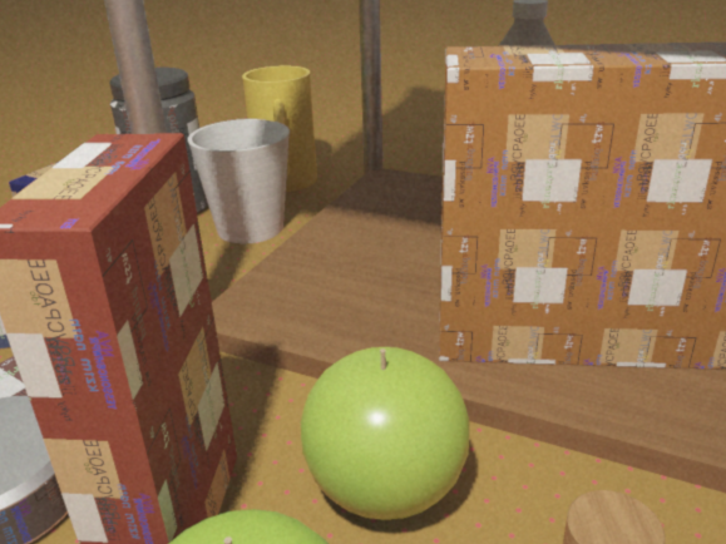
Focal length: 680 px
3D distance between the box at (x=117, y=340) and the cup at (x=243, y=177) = 0.345 metres
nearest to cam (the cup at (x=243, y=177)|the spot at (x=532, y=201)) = the spot at (x=532, y=201)
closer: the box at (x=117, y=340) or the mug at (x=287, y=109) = the box
